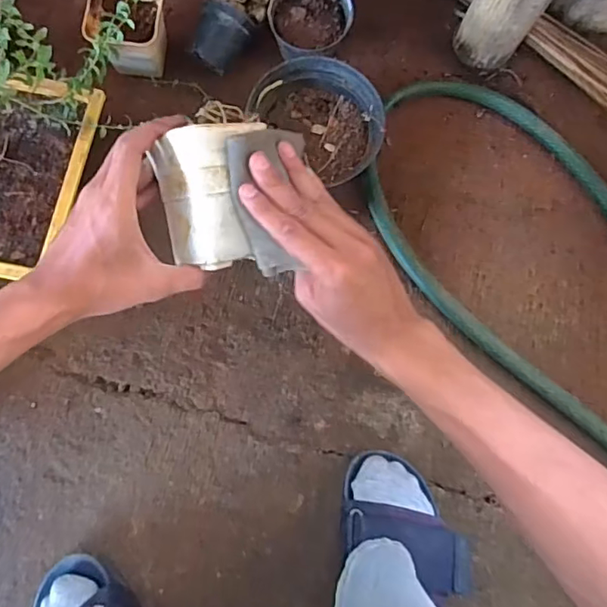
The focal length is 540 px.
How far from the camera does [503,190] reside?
2.206 ft

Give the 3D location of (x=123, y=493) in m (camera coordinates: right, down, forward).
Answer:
(-0.196, 0.196, 0.608)

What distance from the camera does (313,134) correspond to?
584mm

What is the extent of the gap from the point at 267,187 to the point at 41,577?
48.5cm

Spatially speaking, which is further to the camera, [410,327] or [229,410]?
[229,410]

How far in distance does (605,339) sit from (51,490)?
640 mm

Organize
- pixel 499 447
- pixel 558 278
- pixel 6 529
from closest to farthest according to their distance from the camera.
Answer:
1. pixel 499 447
2. pixel 6 529
3. pixel 558 278

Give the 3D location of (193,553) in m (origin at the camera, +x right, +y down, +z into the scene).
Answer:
(-0.119, 0.254, 0.612)

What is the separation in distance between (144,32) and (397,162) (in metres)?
0.341

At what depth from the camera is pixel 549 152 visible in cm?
67.2

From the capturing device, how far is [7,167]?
0.557 metres

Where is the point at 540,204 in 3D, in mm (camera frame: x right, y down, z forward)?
(288, -127, 672)

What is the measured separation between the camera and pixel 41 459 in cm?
60.3

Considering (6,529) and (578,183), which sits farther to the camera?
(578,183)

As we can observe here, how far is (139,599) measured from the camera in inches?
23.81

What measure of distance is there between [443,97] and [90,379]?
55.0cm

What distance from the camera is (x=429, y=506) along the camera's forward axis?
1.973ft

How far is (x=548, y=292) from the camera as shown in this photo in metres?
0.665

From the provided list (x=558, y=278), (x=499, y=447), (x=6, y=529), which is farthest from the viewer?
(x=558, y=278)

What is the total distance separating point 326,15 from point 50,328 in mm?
479

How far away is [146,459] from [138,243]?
12.33 inches

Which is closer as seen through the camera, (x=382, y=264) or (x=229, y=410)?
(x=382, y=264)

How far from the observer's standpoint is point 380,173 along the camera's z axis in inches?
26.27
